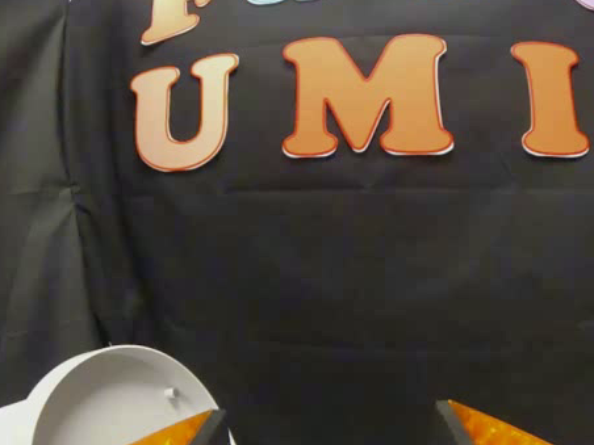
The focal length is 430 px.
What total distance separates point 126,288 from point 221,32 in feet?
2.988

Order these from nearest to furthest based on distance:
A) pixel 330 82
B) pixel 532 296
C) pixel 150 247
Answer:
pixel 532 296 → pixel 330 82 → pixel 150 247

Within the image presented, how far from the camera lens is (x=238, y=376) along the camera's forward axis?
3.572 feet

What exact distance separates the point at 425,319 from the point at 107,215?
37.98 inches

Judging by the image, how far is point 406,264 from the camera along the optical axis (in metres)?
0.954

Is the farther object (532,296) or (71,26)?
(71,26)

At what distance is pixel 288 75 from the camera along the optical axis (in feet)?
3.470

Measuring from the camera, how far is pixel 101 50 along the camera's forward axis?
4.118 feet

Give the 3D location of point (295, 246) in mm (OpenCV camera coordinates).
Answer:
(-5, 65, 1037)

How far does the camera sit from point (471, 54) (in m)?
0.930

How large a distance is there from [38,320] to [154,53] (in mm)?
963

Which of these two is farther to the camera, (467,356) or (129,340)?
(129,340)

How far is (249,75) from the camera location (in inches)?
42.97

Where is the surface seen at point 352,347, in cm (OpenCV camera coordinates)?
(13.0, 34.2, 98.3)

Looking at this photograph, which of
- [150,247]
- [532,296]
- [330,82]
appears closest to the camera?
[532,296]

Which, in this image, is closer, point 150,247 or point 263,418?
point 263,418

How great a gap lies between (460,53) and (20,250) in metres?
1.305

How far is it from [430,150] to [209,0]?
0.863 metres

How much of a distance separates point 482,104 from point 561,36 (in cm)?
34.2

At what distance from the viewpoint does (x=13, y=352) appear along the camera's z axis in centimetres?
93.5

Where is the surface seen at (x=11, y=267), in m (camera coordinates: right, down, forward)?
(-0.792, 0.126, 0.992)

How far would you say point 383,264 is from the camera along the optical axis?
3.183 ft

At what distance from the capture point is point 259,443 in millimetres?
1066
